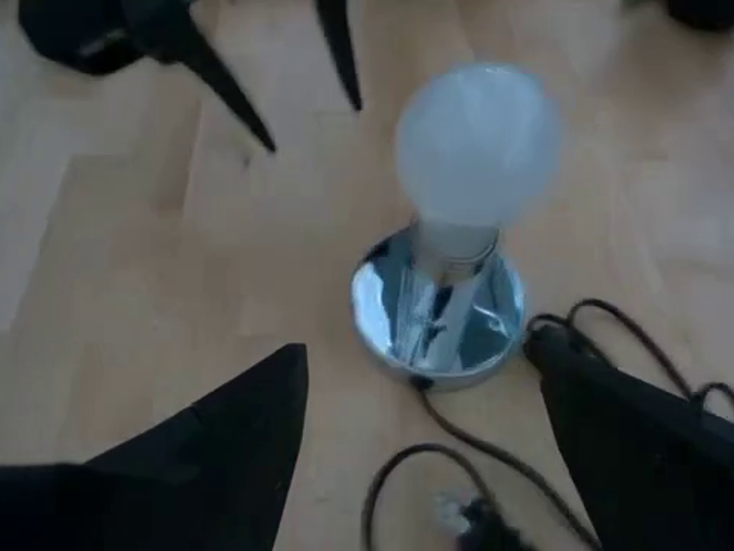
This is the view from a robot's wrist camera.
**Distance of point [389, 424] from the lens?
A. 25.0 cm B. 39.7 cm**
A

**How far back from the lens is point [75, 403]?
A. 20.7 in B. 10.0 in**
B

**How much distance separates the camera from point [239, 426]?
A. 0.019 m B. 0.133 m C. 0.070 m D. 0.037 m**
C

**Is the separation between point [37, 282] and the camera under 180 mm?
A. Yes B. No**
B

